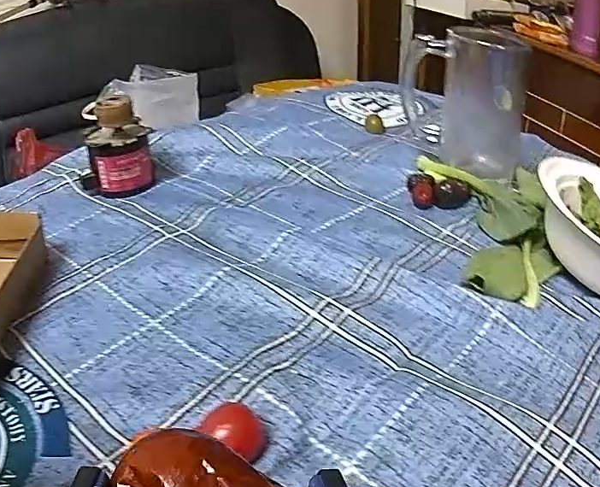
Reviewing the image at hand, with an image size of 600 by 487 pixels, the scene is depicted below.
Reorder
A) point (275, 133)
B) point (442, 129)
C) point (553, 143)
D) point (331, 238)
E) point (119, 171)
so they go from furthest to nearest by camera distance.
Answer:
point (553, 143), point (275, 133), point (442, 129), point (119, 171), point (331, 238)

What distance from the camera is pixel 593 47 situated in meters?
0.883

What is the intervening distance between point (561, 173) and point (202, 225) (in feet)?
0.976

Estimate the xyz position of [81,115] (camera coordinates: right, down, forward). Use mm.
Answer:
(-496, -319, 1146)

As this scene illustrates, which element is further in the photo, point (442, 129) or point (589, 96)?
point (589, 96)

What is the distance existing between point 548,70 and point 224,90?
0.790m

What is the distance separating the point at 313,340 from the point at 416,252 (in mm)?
128

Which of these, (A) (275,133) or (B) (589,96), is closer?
(A) (275,133)

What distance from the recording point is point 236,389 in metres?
0.269

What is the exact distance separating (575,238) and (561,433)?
0.493ft

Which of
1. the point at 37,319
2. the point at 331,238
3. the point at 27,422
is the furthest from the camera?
the point at 331,238

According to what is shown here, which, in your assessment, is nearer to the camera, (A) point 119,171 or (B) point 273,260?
(B) point 273,260

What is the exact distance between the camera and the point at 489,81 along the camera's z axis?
442mm

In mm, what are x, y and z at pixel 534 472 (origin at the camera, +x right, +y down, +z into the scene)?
(124, 107, 231)

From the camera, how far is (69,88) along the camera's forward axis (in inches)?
44.57

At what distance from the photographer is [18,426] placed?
23.8 cm

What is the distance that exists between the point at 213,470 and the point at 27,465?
0.176 meters

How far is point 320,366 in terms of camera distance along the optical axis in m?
0.288

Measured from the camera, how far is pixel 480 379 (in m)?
0.285

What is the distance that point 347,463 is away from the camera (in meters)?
0.234

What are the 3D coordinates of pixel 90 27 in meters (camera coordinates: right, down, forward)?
(-0.482, -0.554, 1.154)

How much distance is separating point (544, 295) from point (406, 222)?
12.9 centimetres

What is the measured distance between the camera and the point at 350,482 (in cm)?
22.6
